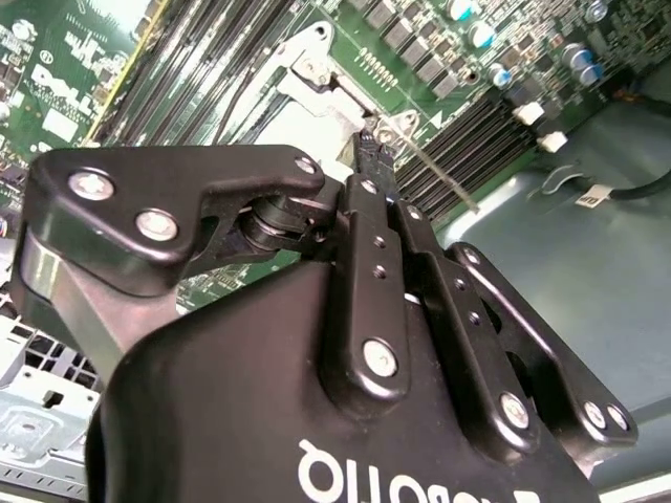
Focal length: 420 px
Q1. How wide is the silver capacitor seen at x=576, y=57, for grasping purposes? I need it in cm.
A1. approx. 1.3 centimeters

